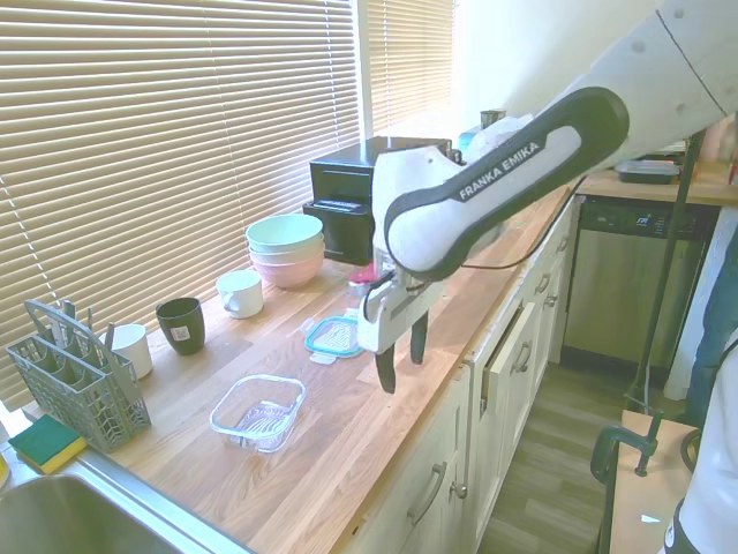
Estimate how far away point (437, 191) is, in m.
0.443
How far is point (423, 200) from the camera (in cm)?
45.0
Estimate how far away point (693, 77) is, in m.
0.343
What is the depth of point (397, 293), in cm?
60.0
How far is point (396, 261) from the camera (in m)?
0.483
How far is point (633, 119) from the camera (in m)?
0.362
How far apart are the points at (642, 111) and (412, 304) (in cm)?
36.7
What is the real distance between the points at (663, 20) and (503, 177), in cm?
16.8
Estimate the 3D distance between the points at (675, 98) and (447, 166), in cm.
23.7
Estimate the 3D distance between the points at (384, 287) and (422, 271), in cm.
13.3
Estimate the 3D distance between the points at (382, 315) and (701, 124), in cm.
37.1
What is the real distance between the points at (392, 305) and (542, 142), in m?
0.285
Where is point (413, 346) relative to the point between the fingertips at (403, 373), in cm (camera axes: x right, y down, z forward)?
1.8, -3.8, 2.2
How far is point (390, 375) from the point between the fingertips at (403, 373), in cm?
6.2
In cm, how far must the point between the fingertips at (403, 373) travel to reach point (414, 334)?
6.4
